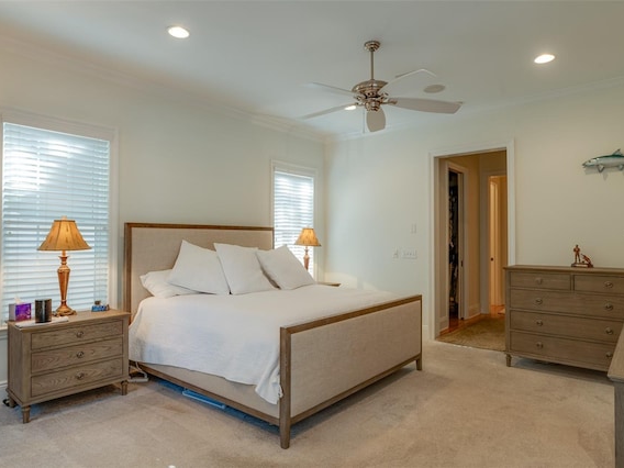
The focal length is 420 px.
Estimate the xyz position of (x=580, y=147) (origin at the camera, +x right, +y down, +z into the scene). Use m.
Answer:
(2.58, -0.83, 3.99)

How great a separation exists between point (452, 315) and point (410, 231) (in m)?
1.85

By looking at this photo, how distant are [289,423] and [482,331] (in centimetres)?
378

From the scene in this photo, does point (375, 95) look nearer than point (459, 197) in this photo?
Yes

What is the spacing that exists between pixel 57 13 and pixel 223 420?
9.48 ft

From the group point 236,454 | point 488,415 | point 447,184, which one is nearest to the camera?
point 236,454

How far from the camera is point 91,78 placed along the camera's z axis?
3572mm

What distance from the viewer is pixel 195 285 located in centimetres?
362

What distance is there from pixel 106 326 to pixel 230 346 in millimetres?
1087

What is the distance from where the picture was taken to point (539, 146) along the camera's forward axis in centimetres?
422

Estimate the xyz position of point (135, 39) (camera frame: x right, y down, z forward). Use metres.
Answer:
(-1.29, -1.43, 3.05)

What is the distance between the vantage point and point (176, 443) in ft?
8.16

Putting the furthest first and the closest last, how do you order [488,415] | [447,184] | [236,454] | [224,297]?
[447,184] > [224,297] > [488,415] > [236,454]

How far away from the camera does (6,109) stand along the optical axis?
3067 millimetres

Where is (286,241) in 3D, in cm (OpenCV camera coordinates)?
(-34, 10, 548)

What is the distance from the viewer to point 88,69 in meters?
3.52

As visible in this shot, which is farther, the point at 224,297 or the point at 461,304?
the point at 461,304

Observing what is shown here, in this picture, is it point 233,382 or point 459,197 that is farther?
point 459,197

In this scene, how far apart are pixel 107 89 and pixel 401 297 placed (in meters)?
3.18

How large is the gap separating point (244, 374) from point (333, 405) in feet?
2.64

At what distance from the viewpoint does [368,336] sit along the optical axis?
3.14 m

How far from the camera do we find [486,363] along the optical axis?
4054 millimetres

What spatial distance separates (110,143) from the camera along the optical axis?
12.1 ft
